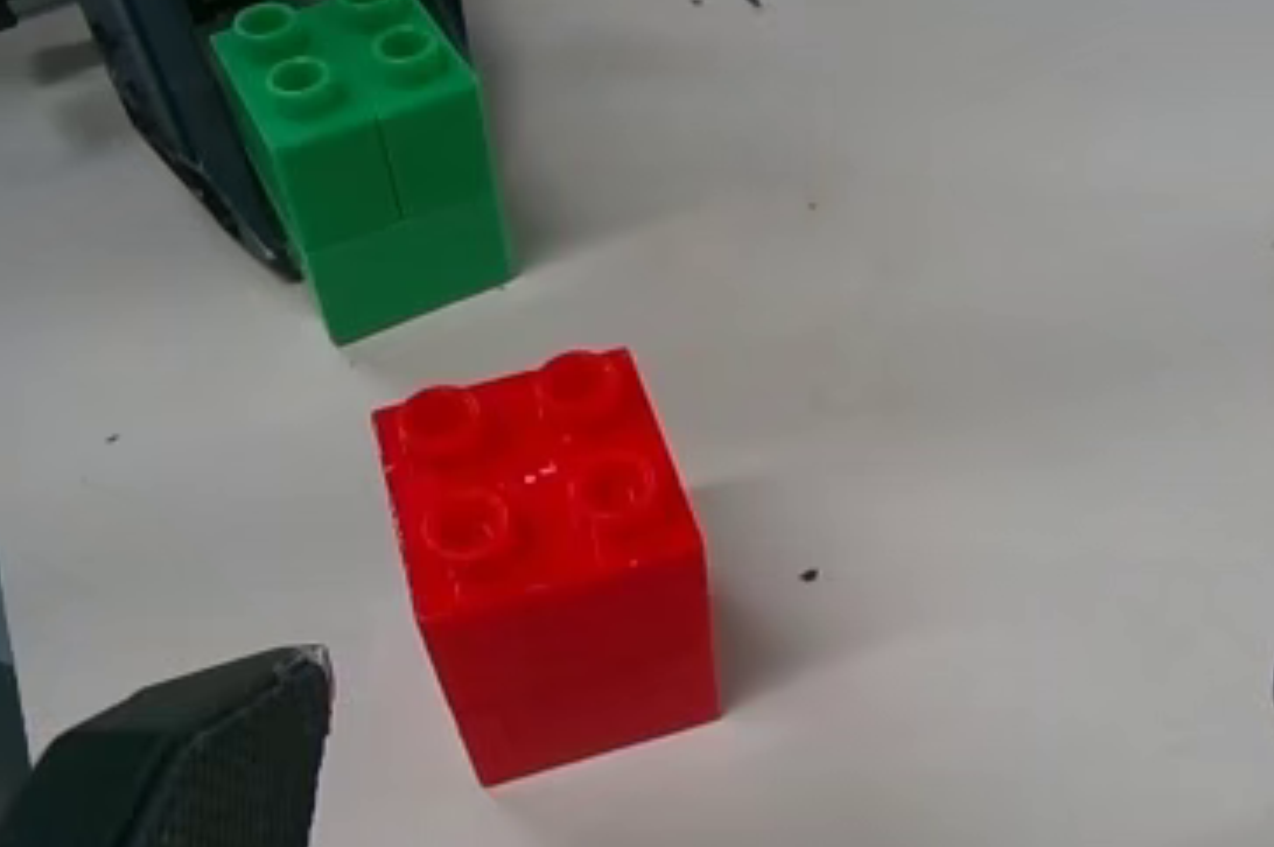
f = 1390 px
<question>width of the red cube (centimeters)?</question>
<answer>3.0 cm</answer>
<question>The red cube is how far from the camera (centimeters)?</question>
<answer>14.3 cm</answer>
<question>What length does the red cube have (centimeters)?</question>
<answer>4.5 cm</answer>
